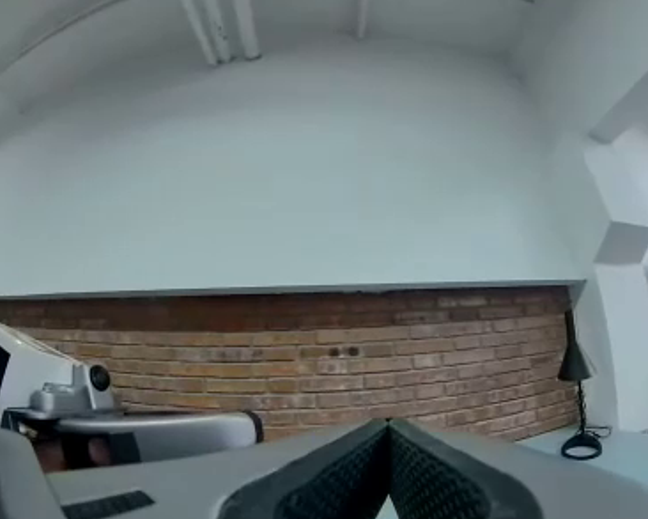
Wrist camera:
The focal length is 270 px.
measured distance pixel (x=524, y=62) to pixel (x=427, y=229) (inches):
62
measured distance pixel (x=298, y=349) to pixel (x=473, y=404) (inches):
29
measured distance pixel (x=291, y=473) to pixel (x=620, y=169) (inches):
69
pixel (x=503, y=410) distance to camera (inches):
32
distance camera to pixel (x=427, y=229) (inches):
39
